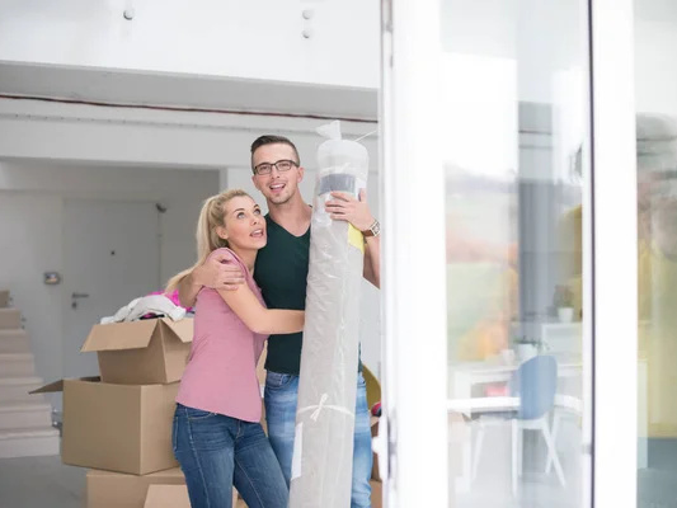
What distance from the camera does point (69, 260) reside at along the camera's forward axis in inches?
339

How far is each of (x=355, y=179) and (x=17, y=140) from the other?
3.79m

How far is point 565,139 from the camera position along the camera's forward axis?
1743mm

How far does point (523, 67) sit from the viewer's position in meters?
1.72

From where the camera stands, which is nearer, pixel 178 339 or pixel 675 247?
pixel 675 247

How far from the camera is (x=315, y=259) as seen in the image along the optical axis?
7.70 feet

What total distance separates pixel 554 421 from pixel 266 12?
353 centimetres

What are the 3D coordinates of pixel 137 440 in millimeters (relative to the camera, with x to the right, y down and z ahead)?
(-828, 767, 3762)

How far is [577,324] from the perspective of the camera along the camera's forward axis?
1743 millimetres

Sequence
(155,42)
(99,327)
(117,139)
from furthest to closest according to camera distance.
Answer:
(117,139), (155,42), (99,327)

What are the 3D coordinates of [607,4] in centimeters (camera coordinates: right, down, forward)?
(52, -48, 174)

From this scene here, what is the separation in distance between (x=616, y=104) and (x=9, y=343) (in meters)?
6.50

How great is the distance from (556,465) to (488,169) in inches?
22.7

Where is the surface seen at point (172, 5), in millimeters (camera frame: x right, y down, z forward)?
(-847, -1264, 4643)

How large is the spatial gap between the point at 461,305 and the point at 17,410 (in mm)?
5798

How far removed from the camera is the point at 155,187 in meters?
8.72

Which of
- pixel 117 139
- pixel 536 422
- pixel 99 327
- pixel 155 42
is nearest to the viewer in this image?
pixel 536 422

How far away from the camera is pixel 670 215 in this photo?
5.79 feet

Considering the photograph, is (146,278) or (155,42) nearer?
(155,42)

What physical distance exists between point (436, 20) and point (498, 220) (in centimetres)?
38

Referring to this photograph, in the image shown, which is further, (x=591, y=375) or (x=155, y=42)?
(x=155, y=42)

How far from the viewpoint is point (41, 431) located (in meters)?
6.72

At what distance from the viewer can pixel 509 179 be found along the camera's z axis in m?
1.71
